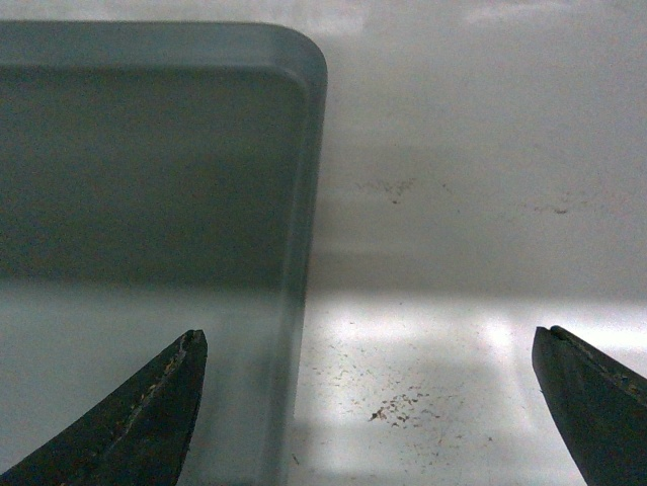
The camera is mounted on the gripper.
Question: Compute the depth difference, the shelf at [476, 201] minus the surface at [309, 471]. I need it in millimetres. Just the number.
Answer: 40

Question: Which one's nearer, the surface at [614, 75] or the surface at [211, 214]?
Answer: surface at [211, 214]

Question: please estimate depth for the surface at [621, 182]
I need it in millimetres. Just the number.
Answer: 141

Question: Quick check: how far is the shelf at [476, 201] from the surface at [309, 471] in millimetres? Just the number.
Answer: 101

Question: For this image, determine the depth of the surface at [459, 395]. I need it in millimetres. Just the number.
Answer: 109

Question: Depth of the surface at [532, 108] from the viewer in millimetres? Just the number.
Answer: 168

Question: please estimate depth for the surface at [162, 355]
I need it in millimetres. Just the number.
Answer: 85

